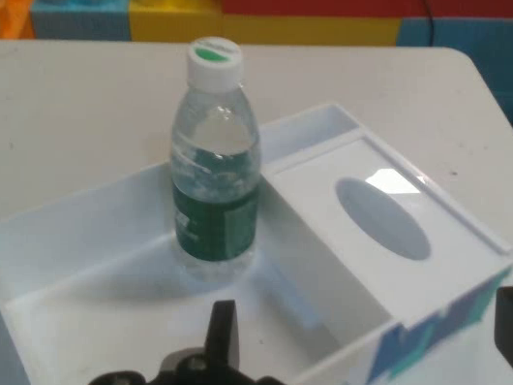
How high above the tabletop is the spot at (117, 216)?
1.8 in
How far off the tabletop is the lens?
14.4 in
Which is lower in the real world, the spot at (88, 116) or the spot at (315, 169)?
the spot at (88, 116)
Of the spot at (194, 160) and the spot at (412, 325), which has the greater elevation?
the spot at (194, 160)
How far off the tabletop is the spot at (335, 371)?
2.7 in
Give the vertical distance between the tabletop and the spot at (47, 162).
0.0 in
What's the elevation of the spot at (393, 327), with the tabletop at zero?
3.1 in
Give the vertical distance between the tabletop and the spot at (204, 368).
9.8 in
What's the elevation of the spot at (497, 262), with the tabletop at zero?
3.0 in
